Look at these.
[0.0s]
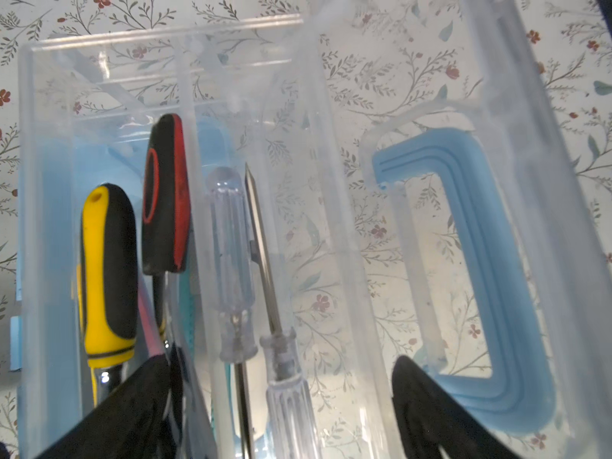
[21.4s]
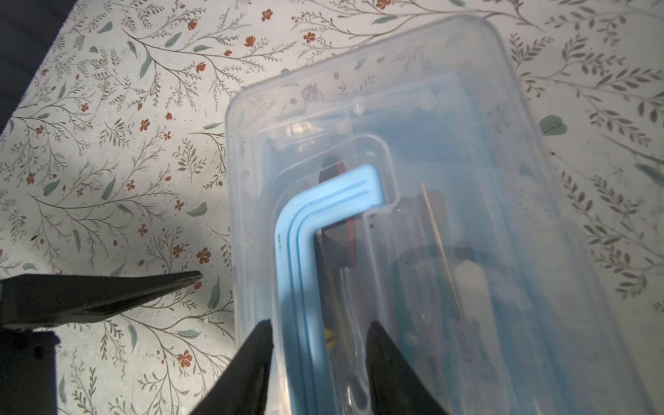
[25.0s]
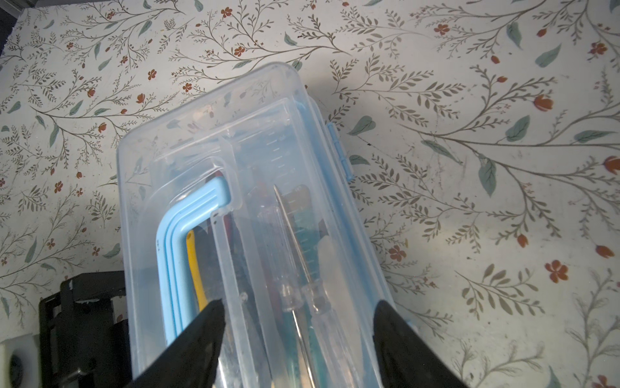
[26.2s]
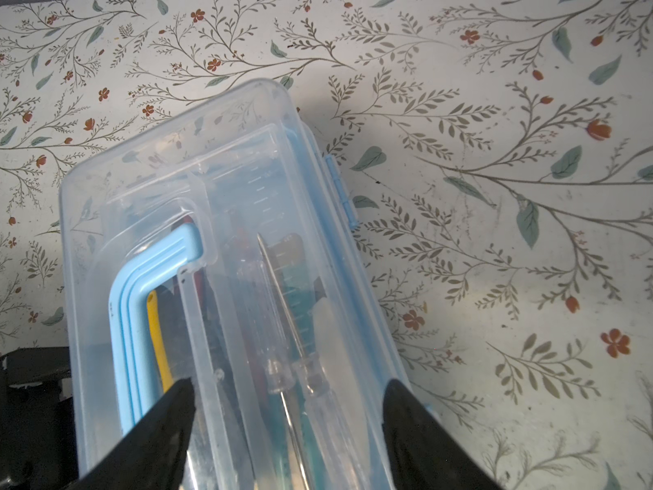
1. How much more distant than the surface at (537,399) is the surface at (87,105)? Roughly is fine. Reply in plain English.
Compared with the surface at (537,399), the surface at (87,105) is farther from the lens by 8 cm.
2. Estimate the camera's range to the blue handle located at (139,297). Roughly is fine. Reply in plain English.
The distance from the camera to the blue handle located at (139,297) is 12 cm.
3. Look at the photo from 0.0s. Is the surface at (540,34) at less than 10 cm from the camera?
no
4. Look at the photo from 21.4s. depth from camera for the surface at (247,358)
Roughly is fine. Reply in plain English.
The z-distance from the camera to the surface at (247,358) is 7 cm.
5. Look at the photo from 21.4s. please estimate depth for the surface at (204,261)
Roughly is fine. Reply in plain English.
The distance between the camera and the surface at (204,261) comes out to 25 cm.
